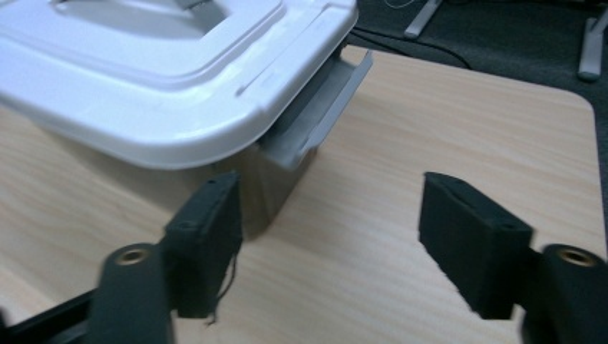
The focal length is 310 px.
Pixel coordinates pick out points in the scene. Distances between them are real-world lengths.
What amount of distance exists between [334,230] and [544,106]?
0.826 feet

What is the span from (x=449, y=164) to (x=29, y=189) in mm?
370

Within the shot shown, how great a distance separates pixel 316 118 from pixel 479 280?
0.119 metres

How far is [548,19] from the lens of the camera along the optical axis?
5.136ft

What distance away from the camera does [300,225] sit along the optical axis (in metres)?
0.239

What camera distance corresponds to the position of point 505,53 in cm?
141.2

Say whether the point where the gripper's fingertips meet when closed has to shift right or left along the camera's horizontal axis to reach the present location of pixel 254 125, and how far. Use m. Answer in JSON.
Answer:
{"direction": "left", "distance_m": 0.029}

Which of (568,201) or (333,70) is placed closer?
(333,70)

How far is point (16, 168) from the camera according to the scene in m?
0.292

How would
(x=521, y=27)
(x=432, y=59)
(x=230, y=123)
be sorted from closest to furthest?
(x=230, y=123) < (x=432, y=59) < (x=521, y=27)

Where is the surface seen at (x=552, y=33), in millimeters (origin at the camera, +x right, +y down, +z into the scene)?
(1198, -664, 1487)

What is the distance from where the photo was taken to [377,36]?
155.2 centimetres

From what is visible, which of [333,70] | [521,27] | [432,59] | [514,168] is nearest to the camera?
[333,70]

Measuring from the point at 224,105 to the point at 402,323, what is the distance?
16.7cm

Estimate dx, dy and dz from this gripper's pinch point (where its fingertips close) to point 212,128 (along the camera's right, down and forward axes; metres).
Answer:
(-0.044, -0.024, 0.009)

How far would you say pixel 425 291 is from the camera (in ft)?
0.669

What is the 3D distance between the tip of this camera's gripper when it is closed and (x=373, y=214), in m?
0.139

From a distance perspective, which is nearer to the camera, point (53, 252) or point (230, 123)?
point (230, 123)

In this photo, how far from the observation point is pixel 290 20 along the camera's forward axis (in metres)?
0.171

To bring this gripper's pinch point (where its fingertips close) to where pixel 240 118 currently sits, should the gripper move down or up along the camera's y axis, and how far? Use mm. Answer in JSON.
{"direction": "up", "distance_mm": 28}

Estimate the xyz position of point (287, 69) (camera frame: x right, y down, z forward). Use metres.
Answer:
(-0.007, -0.047, 0.144)

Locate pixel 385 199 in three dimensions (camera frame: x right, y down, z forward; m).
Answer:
(0.065, 0.023, 0.249)

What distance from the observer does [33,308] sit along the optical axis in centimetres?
21.1

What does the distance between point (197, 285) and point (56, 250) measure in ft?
0.781

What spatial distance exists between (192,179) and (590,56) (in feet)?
5.847

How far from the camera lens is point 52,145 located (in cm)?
30.9

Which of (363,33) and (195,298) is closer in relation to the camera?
(195,298)
